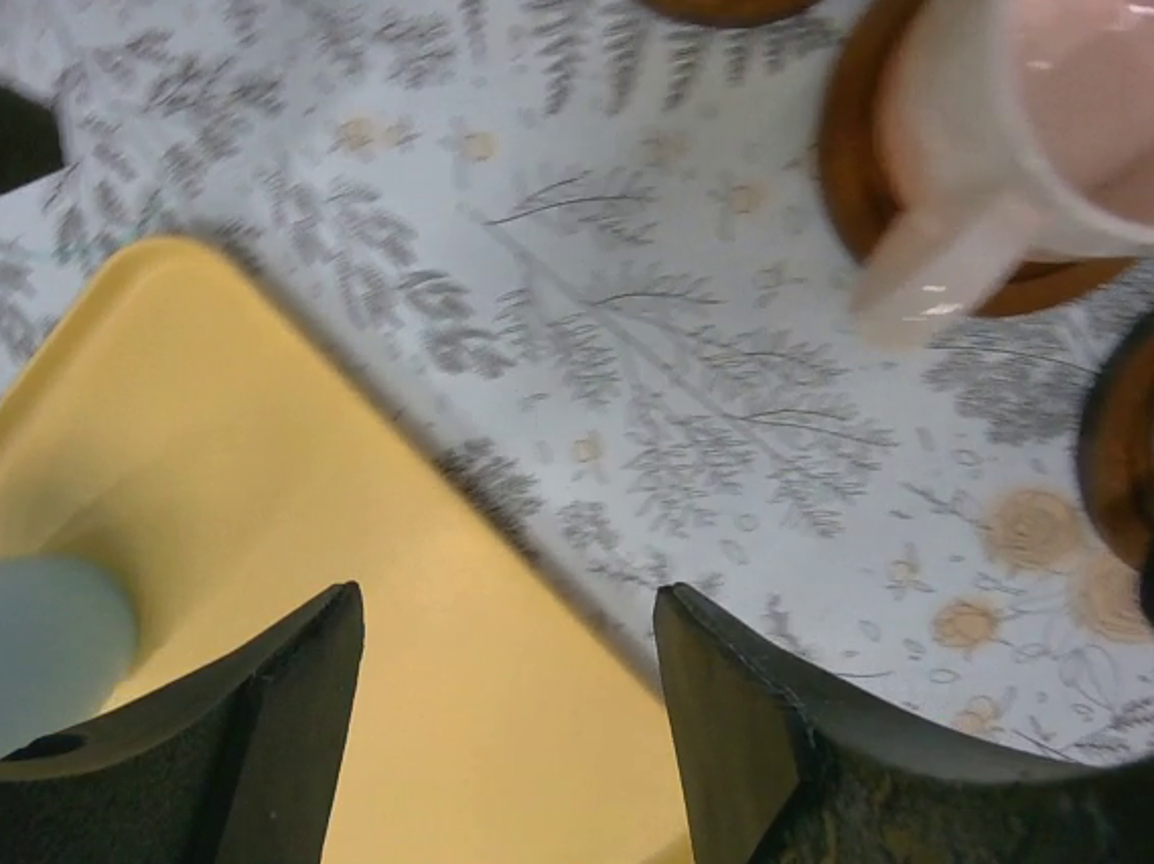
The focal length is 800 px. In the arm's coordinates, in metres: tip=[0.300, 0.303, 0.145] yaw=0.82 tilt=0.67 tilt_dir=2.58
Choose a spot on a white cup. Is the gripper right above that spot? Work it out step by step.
White cup: at (1017, 102)
Where the gripper would land: (568, 466)
Gap right in the picture ≈ 0.094 m
Gap up in the picture ≈ 0.092 m
Picture right, in the arm's axes = (cos(yaw), sin(yaw)) = (cos(0.82), sin(0.82)) = (0.682, 0.731)
Picture up, in the arm's axes = (-sin(yaw), cos(yaw)) = (-0.731, 0.682)
Move = gap right × picture right + gap up × picture up = 0.094 × (0.682, 0.731) + 0.092 × (-0.731, 0.682) = (-0.003, 0.131) m
Goal = tip + move = (0.300, 0.303) + (-0.003, 0.131) = (0.297, 0.434) m
Distance to move = √((-0.003)² + 0.131²) = 0.131 m
Lined up (within 0.02 m)? 0.131 ≥ 0.02, so no
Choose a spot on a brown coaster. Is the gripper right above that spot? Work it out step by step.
Brown coaster: at (854, 187)
Where the gripper would land: (568, 466)
Gap right in the picture ≈ 0.086 m
Gap up in the picture ≈ 0.090 m
Picture right, in the arm's axes = (cos(yaw), sin(yaw)) = (cos(0.82), sin(0.82)) = (0.682, 0.731)
Picture up, in the arm's axes = (-sin(yaw), cos(yaw)) = (-0.731, 0.682)
Move = gap right × picture right + gap up × picture up = 0.086 × (0.682, 0.731) + 0.090 × (-0.731, 0.682) = (-0.007, 0.124) m
Goal = tip + move = (0.300, 0.303) + (-0.007, 0.124) = (0.293, 0.427) m
Distance to move = √((-0.007)² + 0.124²) = 0.124 m
Lined up (within 0.02 m)? 0.124 ≥ 0.02, so no
